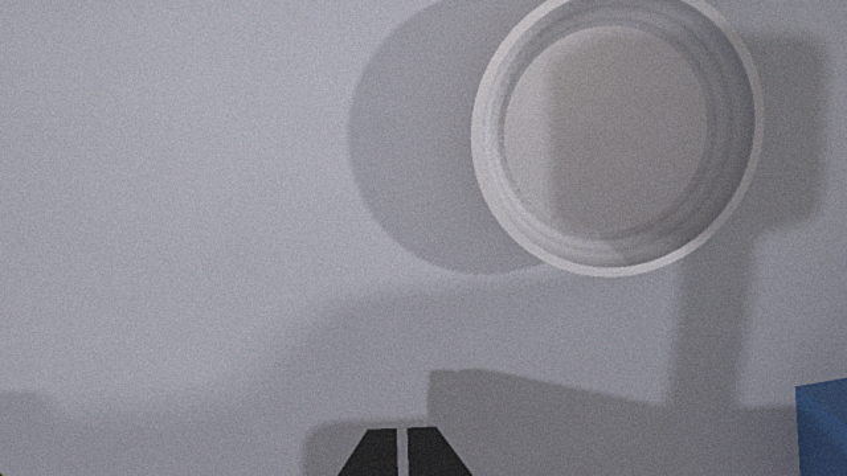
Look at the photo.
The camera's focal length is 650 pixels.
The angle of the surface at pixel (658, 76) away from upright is 90 degrees.
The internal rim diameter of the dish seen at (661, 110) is 5.9 centimeters.
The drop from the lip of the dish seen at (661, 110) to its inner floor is 0.9 centimeters.
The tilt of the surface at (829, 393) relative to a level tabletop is 90 degrees.
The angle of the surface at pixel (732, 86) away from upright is 35 degrees.
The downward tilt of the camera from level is 78 degrees.
